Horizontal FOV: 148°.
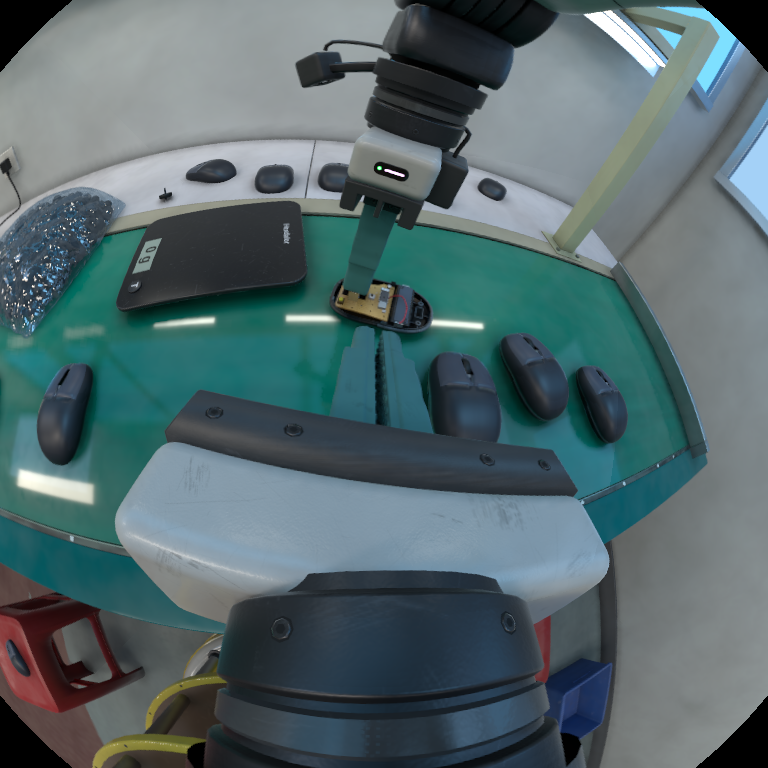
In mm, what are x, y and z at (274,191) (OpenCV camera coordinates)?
(-165, -289, 362)

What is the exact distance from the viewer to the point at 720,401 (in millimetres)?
514

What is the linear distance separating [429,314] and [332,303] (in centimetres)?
10.0

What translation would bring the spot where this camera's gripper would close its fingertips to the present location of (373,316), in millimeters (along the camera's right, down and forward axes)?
(-4, -42, 98)

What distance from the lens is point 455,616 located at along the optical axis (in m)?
0.030

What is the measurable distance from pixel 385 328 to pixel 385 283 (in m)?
0.062

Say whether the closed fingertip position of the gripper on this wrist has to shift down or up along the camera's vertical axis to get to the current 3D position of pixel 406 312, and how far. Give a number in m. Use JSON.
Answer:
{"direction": "up", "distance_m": 0.046}

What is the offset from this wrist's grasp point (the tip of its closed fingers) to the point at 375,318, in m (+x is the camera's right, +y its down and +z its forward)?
(-0.002, -0.042, 0.107)

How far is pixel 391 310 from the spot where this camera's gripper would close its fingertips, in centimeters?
12.5

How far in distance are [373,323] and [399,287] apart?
0.183 feet

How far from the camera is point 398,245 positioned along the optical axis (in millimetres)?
360

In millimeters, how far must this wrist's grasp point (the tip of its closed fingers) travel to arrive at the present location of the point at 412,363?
46

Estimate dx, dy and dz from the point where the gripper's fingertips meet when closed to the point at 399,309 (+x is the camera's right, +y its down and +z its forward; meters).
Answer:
(0.021, -0.049, 0.100)

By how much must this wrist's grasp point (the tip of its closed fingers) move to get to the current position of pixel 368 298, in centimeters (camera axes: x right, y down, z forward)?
(-0.9, -6.2, 10.5)

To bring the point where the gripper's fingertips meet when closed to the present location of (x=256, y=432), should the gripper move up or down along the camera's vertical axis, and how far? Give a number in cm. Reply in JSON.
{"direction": "down", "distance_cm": 3.4}

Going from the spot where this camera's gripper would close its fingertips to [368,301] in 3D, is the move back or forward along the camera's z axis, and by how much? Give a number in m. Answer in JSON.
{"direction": "forward", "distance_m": 0.105}

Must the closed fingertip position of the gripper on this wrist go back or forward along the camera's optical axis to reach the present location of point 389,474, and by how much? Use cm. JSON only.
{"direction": "back", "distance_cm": 12.1}

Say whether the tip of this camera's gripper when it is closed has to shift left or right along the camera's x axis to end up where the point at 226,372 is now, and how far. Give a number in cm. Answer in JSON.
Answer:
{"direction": "left", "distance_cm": 13.1}

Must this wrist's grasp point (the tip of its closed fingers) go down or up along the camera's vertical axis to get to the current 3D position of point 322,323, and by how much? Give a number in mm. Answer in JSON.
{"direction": "up", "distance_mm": 35}

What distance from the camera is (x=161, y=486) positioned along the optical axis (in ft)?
0.138
